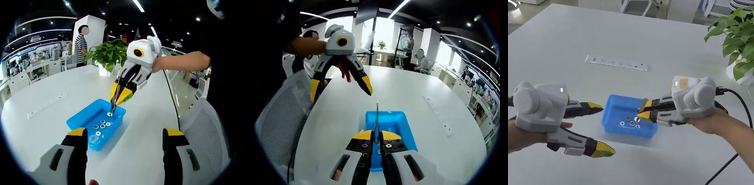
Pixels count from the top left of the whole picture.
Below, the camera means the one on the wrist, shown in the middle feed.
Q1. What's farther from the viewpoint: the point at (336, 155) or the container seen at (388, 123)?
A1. The container seen at (388, 123) sits farther back.

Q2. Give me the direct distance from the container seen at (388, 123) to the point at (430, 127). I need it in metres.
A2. Looks like 0.183 m.

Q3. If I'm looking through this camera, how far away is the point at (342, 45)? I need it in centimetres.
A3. Looks like 15.6 cm.

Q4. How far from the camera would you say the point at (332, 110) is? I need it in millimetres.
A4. That's 276 mm.

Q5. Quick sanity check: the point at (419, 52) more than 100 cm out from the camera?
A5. yes

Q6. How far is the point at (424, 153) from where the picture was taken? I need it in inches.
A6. Roughly 6.9 in from the viewpoint.

